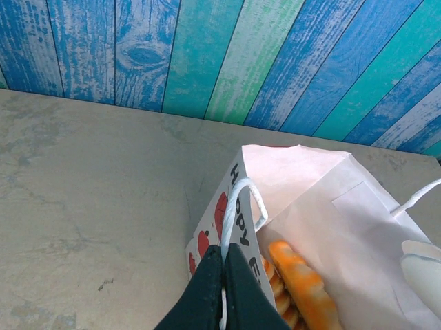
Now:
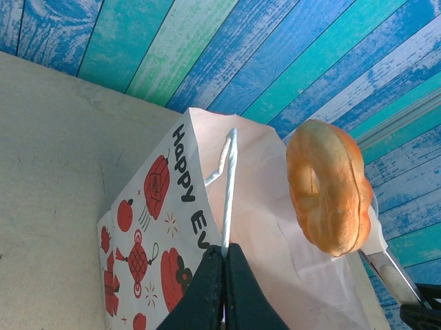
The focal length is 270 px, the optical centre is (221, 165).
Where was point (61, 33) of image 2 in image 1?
[144, 78]
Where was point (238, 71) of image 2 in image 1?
[314, 76]
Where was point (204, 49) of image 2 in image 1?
[274, 62]
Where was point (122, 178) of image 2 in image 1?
[206, 202]
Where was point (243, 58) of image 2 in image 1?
[318, 61]
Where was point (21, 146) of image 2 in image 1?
[121, 183]
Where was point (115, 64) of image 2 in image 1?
[191, 95]
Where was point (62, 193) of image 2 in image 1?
[155, 222]
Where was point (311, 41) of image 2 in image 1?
[401, 23]
